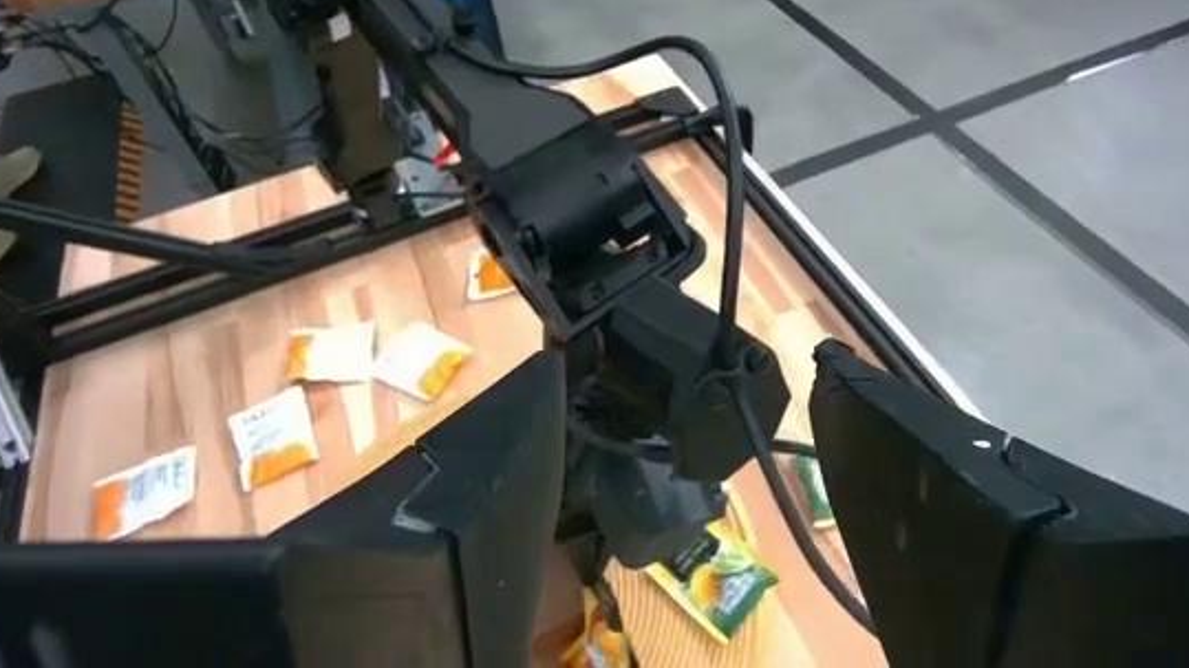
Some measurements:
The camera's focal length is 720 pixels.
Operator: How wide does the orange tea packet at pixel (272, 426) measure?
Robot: 6.4 centimetres
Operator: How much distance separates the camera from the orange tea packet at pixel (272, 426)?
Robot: 63.5 centimetres
